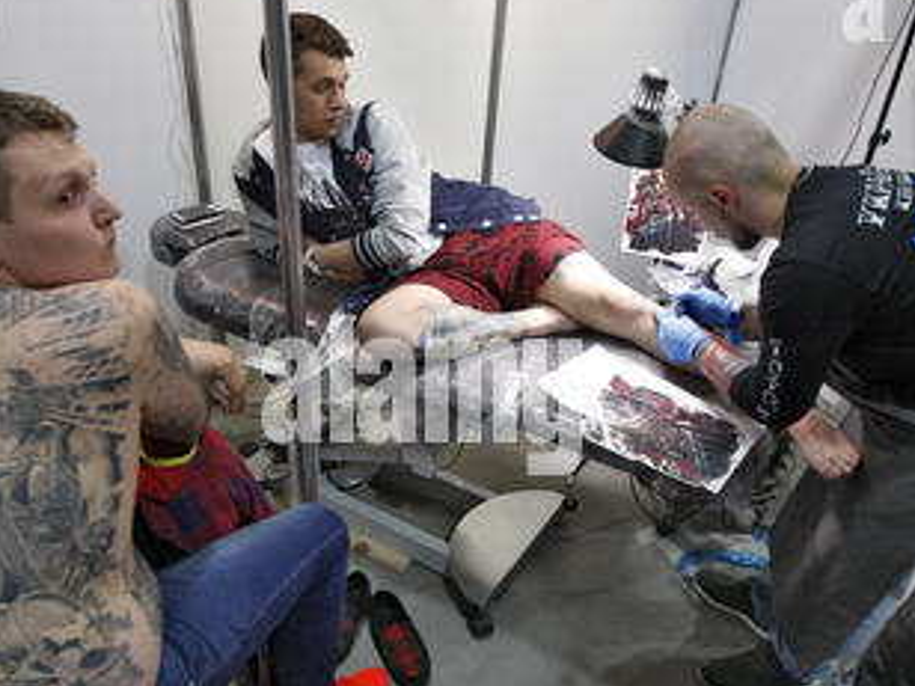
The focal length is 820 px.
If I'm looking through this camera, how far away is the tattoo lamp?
Approx. 1.8 m.
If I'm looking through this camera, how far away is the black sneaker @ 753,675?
Approx. 1.7 m.
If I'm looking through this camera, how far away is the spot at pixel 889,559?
Approx. 1.5 m.
